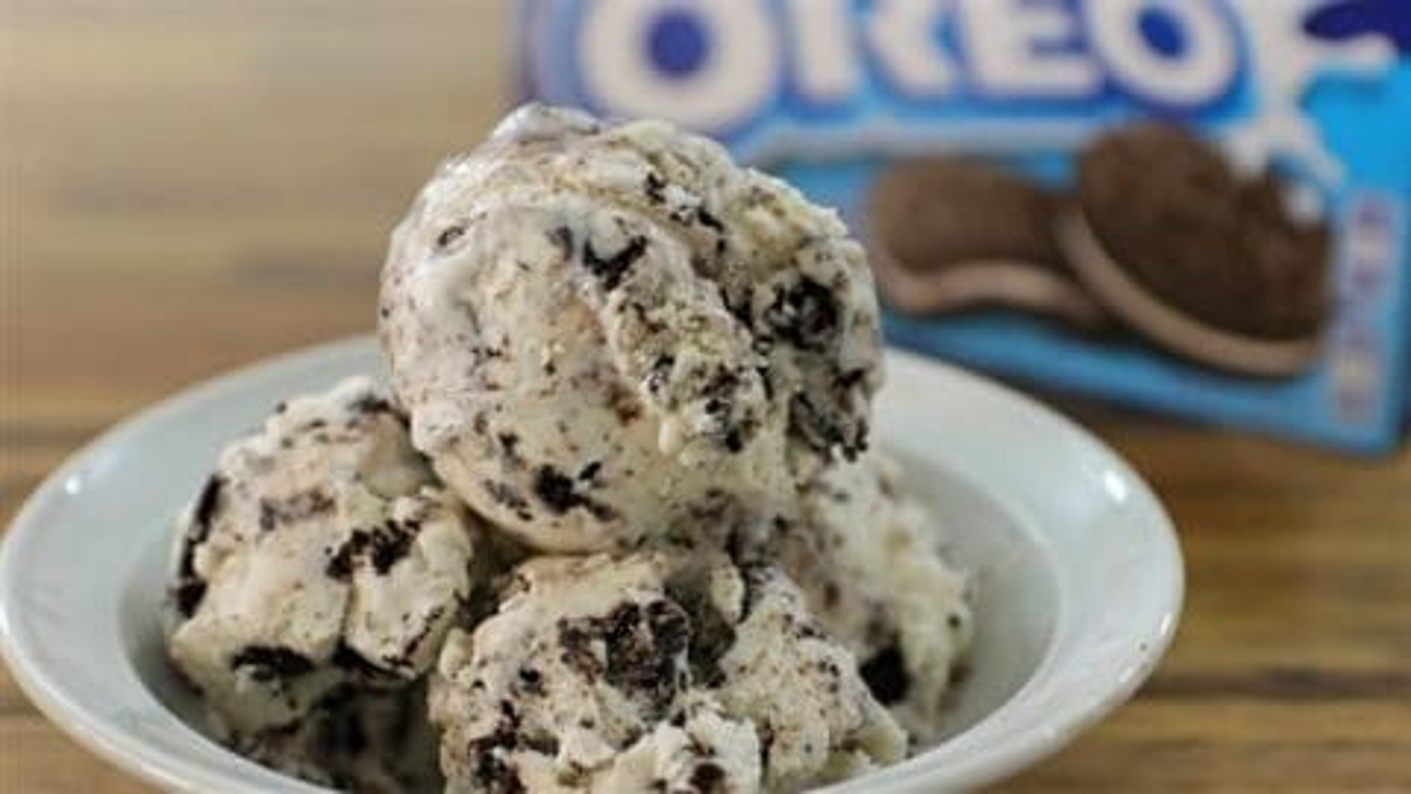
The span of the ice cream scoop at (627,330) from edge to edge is 5.5 centimeters.
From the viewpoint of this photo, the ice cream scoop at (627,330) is 42.5 centimeters away.
